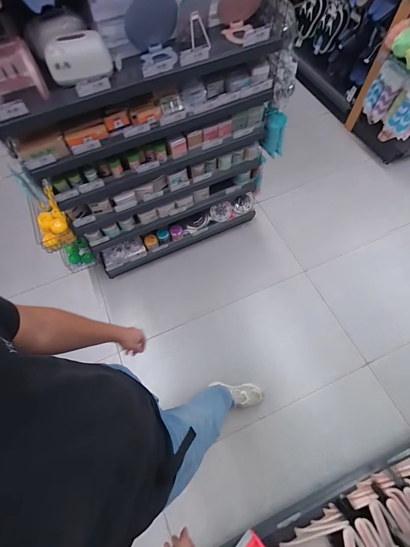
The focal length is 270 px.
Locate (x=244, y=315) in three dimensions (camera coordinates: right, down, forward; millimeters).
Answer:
(245, 261, 1662)

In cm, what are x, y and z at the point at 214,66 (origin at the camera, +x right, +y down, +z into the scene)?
(3.1, -70.8, 91.9)

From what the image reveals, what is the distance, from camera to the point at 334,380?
1451 mm

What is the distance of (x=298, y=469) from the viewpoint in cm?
129.6

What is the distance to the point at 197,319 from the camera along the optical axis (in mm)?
1665

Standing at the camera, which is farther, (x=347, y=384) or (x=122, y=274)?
(x=122, y=274)

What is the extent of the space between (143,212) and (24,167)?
0.57 m

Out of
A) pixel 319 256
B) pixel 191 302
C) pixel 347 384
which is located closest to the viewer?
pixel 347 384

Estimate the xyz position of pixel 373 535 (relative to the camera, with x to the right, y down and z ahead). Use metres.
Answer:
(0.595, 0.922, 0.947)

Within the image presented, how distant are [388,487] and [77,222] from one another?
1.72 m

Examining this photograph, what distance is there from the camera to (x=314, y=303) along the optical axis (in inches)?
64.01

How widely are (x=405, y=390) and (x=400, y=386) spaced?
0.088 ft

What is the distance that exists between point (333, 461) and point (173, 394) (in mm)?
837

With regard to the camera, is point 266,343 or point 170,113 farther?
point 266,343

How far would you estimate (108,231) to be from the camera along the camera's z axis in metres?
1.45

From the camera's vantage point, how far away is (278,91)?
112.4cm

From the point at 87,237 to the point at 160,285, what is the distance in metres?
0.63

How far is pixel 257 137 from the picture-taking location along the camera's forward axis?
1.30 m

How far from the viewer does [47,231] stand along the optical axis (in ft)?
4.17

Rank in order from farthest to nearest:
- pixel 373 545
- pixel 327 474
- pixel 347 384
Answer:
1. pixel 347 384
2. pixel 327 474
3. pixel 373 545

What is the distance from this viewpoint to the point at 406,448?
1188 millimetres

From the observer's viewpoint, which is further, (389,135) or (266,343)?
(389,135)

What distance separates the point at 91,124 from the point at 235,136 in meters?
0.63
